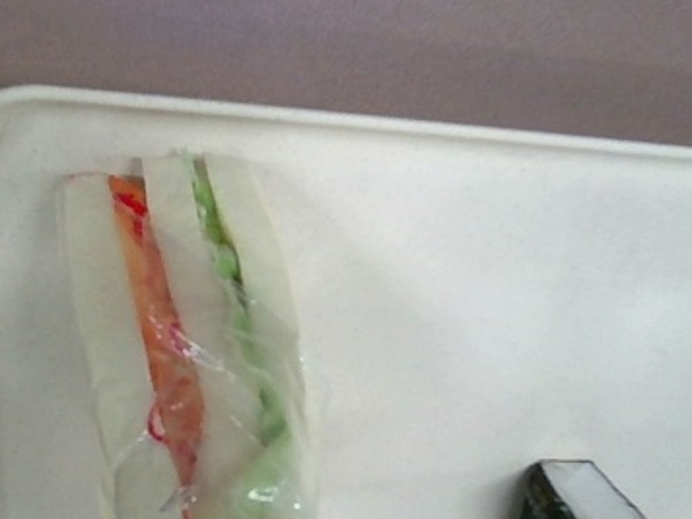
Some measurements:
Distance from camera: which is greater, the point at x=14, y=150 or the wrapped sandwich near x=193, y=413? The point at x=14, y=150 is deeper.
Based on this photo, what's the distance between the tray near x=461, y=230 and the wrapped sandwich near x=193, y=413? They're about 12.0cm apart.
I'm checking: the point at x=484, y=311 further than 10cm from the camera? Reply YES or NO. YES
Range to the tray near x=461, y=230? Roughly 23.0cm.
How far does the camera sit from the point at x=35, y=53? About 19.6cm.
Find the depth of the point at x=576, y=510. 23.5cm or so.
